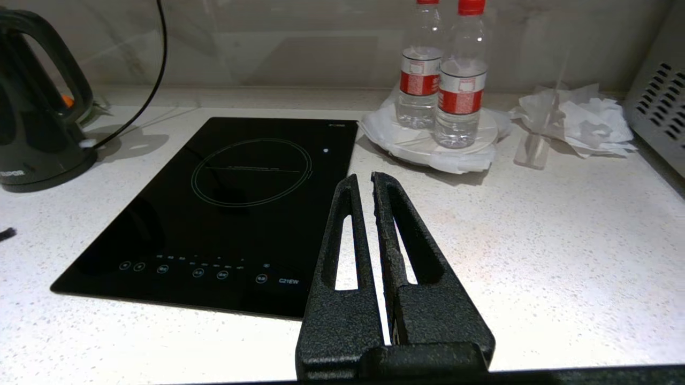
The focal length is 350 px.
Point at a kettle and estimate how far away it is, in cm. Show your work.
Position in the image: (27, 106)
Edges: (49, 23), (49, 187)
Span in the image = 187 - 23 = 164 px
Actual span ≈ 24.6 cm
Depth = focal length × actual span / span in the image = 350 × 24.6 / 164 = 52.5 cm
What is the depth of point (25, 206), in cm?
51.6
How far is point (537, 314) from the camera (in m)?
0.346
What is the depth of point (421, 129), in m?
0.582
